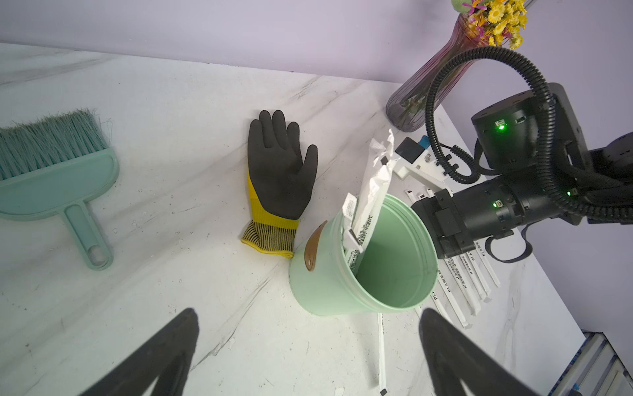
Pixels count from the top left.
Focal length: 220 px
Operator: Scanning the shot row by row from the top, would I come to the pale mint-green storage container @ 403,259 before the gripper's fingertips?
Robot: yes
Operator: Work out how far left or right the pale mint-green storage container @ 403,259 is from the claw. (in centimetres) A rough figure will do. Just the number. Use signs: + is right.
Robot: 10
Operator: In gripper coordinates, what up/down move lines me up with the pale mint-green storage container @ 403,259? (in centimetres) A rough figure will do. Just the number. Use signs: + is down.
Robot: 8
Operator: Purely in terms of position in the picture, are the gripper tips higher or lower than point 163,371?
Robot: higher
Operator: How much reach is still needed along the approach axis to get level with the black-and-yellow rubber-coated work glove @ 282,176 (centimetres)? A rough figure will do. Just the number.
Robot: 27
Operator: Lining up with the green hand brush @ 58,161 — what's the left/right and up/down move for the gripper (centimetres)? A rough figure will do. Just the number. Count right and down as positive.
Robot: [-30, 0]
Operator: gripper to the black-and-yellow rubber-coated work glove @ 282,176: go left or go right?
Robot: left
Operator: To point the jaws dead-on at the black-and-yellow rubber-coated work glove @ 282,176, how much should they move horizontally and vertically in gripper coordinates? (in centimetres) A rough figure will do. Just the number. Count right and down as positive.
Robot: [-5, 5]
